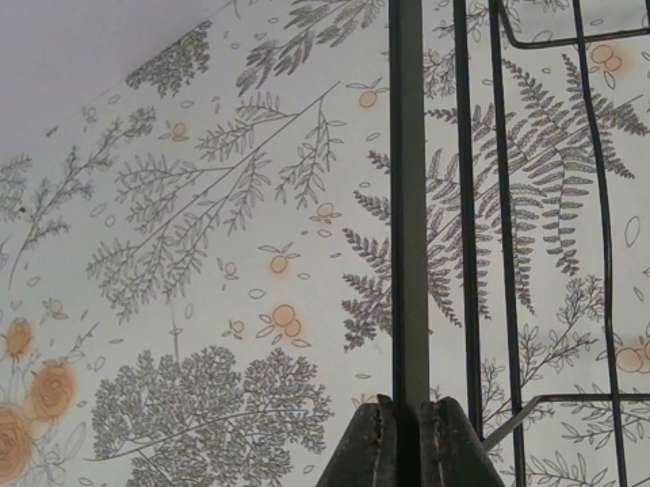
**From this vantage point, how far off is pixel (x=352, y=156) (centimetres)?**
27.4 centimetres

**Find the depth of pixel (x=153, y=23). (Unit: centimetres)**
31.7 centimetres

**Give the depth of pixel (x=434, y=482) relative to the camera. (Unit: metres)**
0.065 metres

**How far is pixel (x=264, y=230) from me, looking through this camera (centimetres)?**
28.8 centimetres

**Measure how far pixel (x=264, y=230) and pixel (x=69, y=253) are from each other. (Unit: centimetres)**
12.1 centimetres

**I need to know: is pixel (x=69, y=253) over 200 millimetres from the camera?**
Yep

